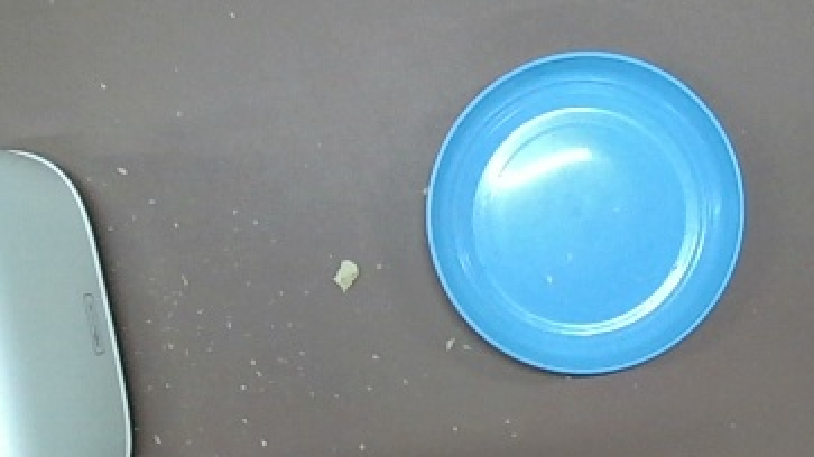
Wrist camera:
10 centimeters: is the blue plate near (588, 189) wider than that?
(A) No
(B) Yes
(B)
What's the distance from my viewpoint to the blue plate near (588, 189)?
(A) 6.8 centimeters
(B) 55.3 centimeters
(C) 13.7 centimeters
(D) 27.6 centimeters
(B)
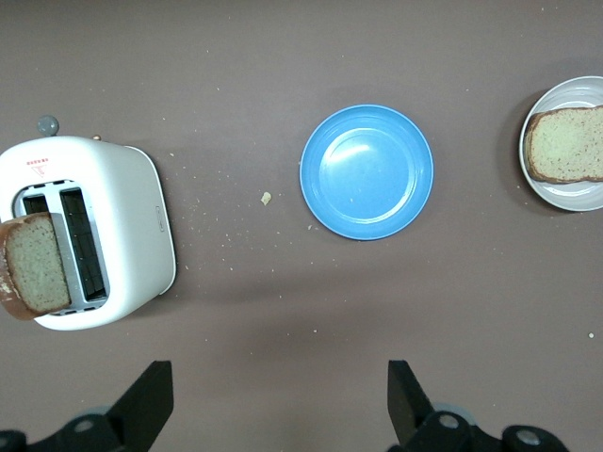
What's the distance from my viewpoint to the toaster near (99, 187)?
(A) 22.3 centimeters
(B) 40.3 centimeters
(C) 72.9 centimeters
(B)
